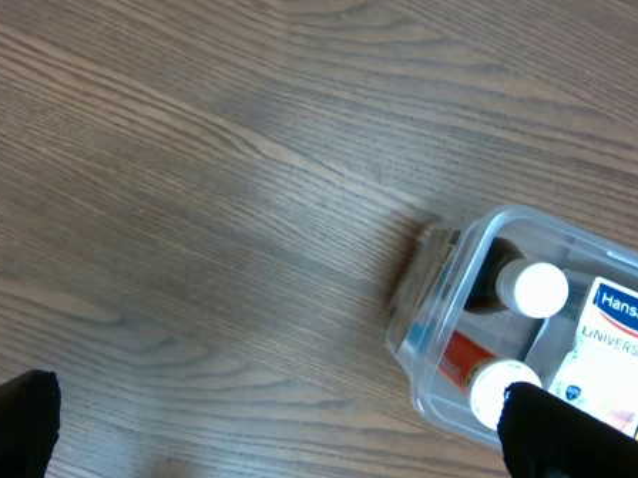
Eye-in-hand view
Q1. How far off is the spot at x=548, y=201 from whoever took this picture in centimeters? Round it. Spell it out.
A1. thirty-eight centimetres

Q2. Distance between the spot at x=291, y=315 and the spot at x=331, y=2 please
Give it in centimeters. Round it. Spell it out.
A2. twenty-three centimetres

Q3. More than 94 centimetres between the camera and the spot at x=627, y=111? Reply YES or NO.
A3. NO

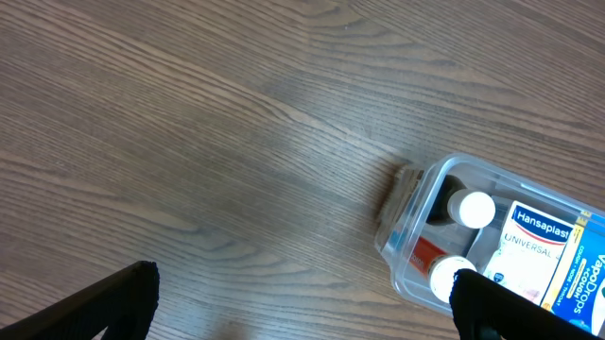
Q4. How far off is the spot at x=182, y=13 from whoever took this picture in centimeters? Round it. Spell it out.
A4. thirty-two centimetres

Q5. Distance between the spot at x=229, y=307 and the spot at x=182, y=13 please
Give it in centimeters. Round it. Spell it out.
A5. thirty-three centimetres

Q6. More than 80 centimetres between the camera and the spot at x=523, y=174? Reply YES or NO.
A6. NO

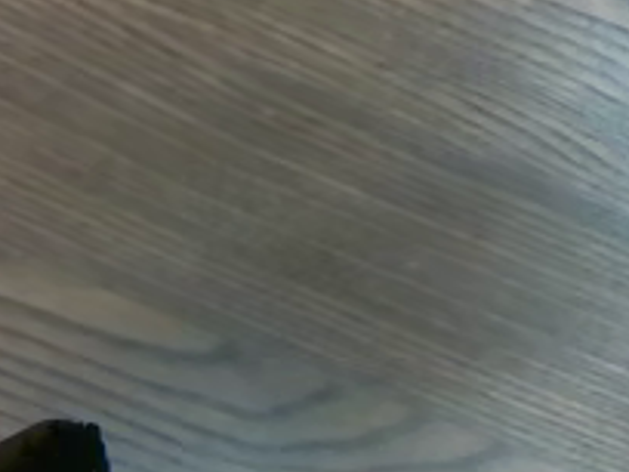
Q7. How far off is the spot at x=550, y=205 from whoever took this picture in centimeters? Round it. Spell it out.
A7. thirty-four centimetres

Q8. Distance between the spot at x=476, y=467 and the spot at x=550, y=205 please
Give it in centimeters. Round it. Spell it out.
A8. ten centimetres

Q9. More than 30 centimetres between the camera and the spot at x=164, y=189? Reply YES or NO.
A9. YES

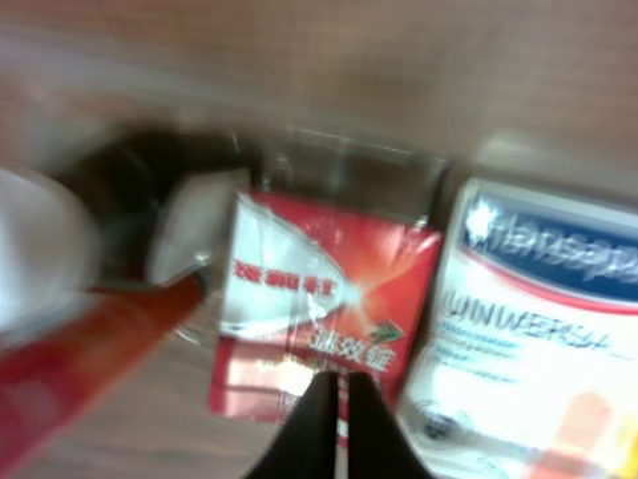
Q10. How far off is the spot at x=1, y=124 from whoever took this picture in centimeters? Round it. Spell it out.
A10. eighteen centimetres

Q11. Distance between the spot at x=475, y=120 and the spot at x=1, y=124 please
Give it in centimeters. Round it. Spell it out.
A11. nineteen centimetres

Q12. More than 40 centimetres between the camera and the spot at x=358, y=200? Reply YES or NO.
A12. NO

